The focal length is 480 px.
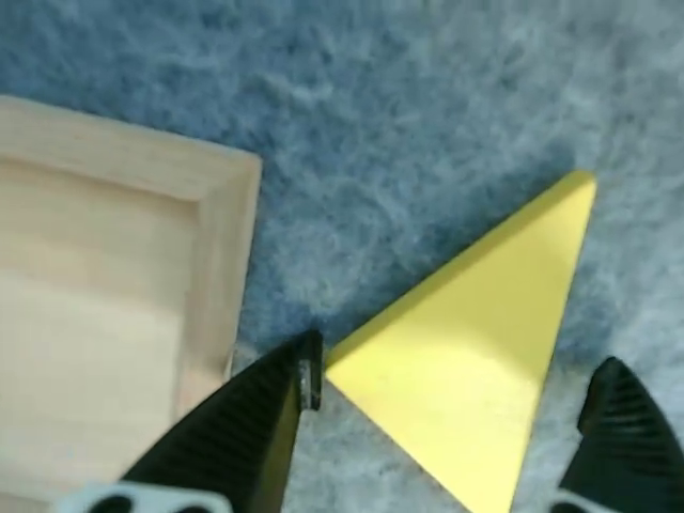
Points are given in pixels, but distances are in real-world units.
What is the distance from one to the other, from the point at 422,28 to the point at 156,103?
52 mm

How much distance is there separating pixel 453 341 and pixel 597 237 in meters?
0.04

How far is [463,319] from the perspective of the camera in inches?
4.03

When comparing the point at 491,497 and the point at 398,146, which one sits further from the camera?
the point at 491,497

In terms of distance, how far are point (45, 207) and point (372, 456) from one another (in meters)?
0.10

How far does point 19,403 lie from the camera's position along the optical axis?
123 mm

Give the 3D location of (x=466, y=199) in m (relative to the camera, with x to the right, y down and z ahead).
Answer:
(0.023, -0.012, 0.100)

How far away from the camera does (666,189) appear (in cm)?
9.8

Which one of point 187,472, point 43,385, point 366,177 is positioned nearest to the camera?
point 187,472

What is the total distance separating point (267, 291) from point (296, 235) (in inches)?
0.61

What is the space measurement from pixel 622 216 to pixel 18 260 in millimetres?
130

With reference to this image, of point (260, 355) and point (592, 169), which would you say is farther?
point (260, 355)

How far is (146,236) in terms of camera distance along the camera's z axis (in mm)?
103

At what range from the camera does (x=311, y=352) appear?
0.348 ft

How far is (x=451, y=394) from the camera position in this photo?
111 mm

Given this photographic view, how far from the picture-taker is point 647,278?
106 millimetres

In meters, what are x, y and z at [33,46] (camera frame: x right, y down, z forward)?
(-0.060, -0.040, 0.090)

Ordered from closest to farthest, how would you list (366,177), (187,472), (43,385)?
(187,472) → (366,177) → (43,385)

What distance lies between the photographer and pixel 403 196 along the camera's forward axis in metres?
0.10

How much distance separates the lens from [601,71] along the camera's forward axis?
9.0 centimetres

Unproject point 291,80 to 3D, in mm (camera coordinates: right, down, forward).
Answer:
(-12, -34, 92)

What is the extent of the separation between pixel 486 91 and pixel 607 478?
0.230 ft
